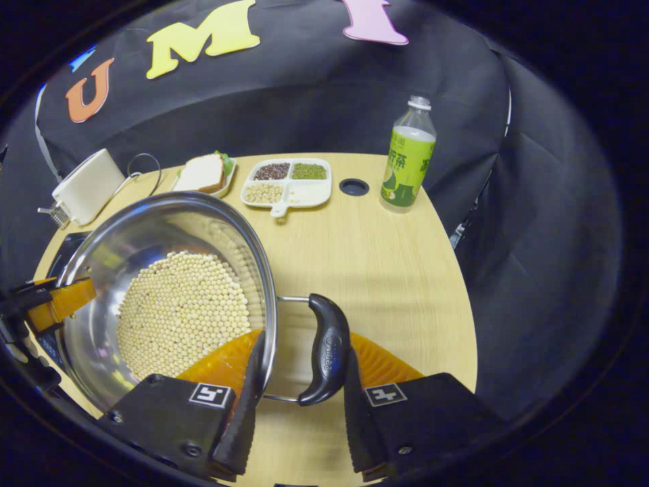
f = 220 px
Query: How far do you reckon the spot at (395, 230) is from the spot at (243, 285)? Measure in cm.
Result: 23.8 cm
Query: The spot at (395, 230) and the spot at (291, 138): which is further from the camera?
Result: The spot at (291, 138)
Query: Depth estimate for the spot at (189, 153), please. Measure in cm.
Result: 54.2 cm
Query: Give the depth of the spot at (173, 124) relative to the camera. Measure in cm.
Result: 44.4 cm
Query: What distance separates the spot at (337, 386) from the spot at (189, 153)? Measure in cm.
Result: 74.8 cm
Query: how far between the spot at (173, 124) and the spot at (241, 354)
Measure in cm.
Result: 72.0 cm
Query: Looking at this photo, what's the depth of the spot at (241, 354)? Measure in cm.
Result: 9.7 cm
